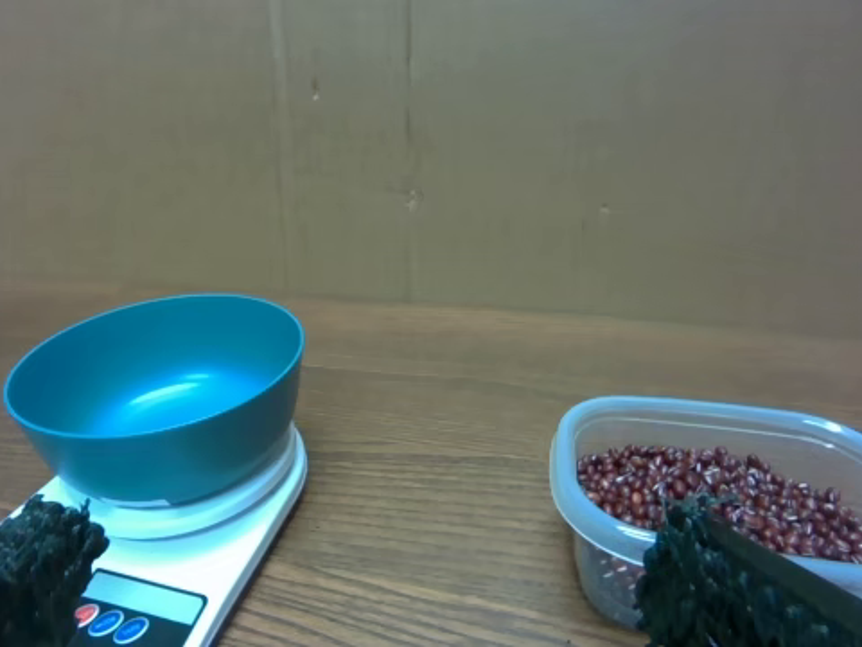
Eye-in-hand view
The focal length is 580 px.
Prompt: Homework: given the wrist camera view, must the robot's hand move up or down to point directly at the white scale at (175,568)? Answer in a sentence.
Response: Head down to aim at the white scale.

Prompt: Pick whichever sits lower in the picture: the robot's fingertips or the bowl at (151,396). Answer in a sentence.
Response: In the picture, the robot's fingertips appear lower than the bowl at (151,396).

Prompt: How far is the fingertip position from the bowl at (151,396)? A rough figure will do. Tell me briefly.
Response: 35 cm from the fingertips.

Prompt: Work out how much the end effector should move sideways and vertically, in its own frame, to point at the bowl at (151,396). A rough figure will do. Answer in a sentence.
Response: Shift 16 cm to the left and 15 cm down.

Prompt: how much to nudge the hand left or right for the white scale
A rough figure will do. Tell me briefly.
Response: 10 cm to the left.

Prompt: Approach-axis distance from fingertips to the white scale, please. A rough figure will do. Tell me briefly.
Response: Approximately 15 cm.

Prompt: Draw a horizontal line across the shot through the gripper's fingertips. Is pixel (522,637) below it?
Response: Yes.

